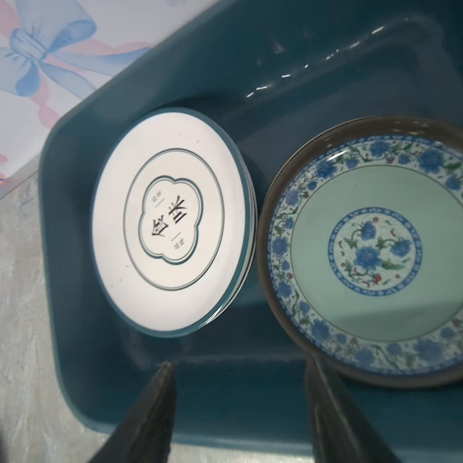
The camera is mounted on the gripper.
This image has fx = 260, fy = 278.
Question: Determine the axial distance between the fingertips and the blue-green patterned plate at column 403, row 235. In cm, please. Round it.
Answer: 8 cm

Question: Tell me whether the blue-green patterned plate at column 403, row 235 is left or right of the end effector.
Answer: right

